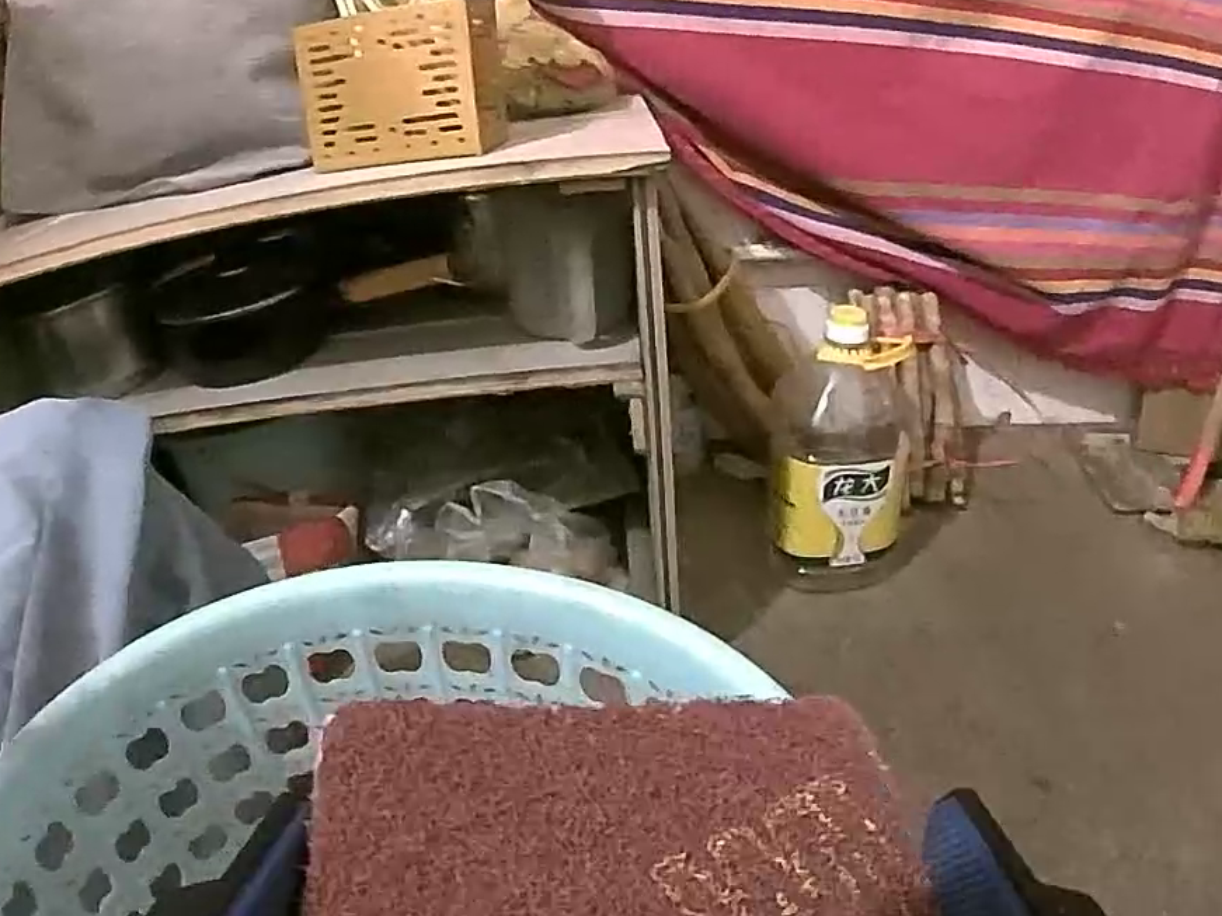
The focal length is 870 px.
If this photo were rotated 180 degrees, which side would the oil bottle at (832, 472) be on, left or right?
left

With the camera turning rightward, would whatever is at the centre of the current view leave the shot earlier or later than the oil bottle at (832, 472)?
earlier

